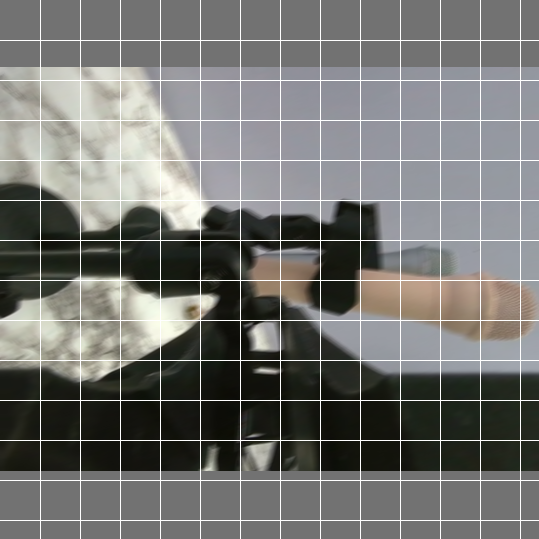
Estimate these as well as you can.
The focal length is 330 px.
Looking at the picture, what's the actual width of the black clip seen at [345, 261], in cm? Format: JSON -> {"value_cm": 2.8}
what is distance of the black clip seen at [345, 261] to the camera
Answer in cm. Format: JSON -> {"value_cm": 22.4}
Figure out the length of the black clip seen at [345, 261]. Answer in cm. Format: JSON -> {"value_cm": 8.1}
